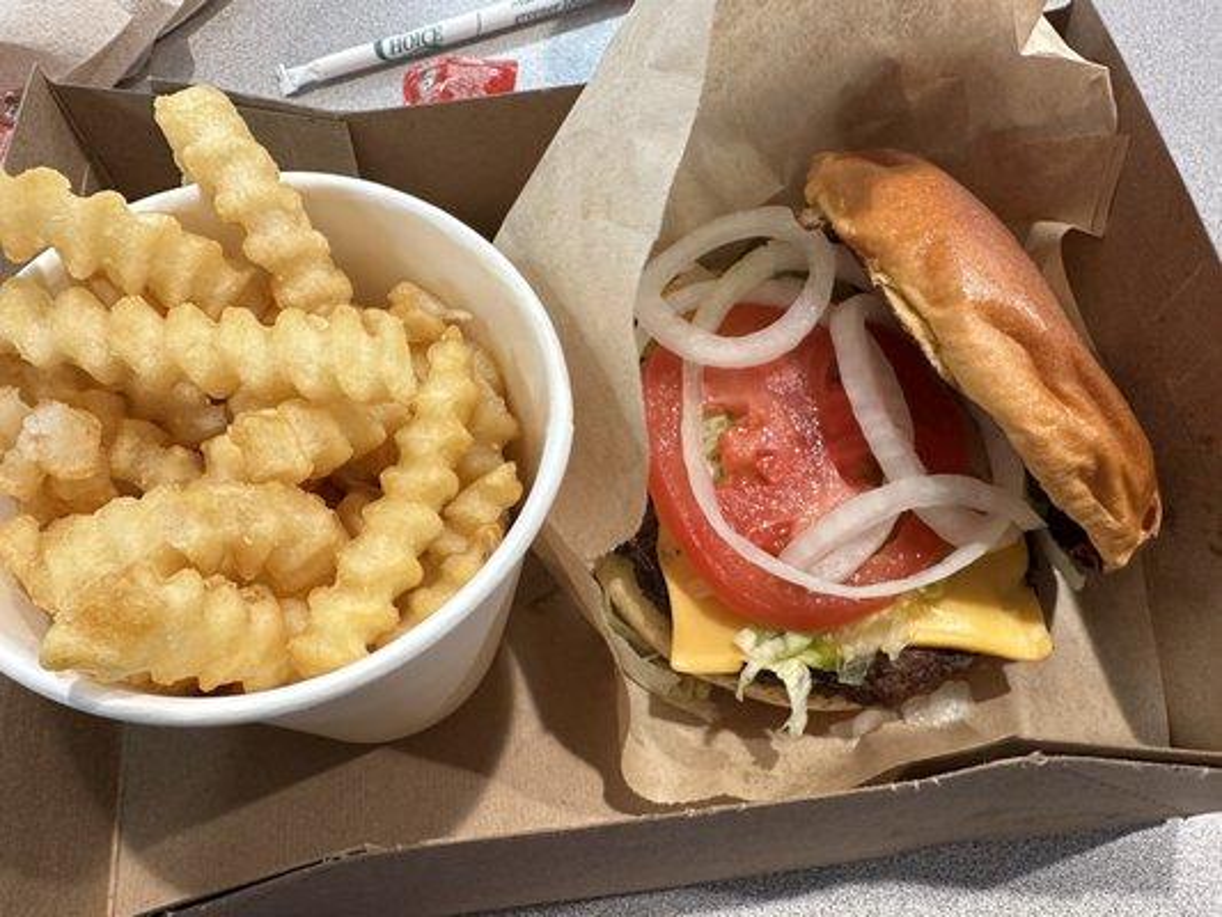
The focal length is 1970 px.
Query: Measured from the camera, is the white onion slice at [805, 578] farther than the crinkle cut fry at [395, 521]? Yes or no?
Result: yes
Query: Measure the beef patty at [881, 672] to the white onion slice at [805, 578], straight line. A rough figure will do.
Result: roughly 3cm
Query: What distance is the beef patty from the camera at? A rough figure will do.
Result: roughly 45cm
Query: Tell me the distance from the viewpoint to the surface at [922, 707]. A rough figure will do.
Result: roughly 47cm
Query: How far into the scene is the tomato slice at [792, 466], counting from the camera? A rough figure will do.
Result: roughly 44cm
Query: What is the Euclidean distance between the surface at [356, 665] and the melted cheese slice at [925, 613]? A rough figure will do.
Result: roughly 15cm
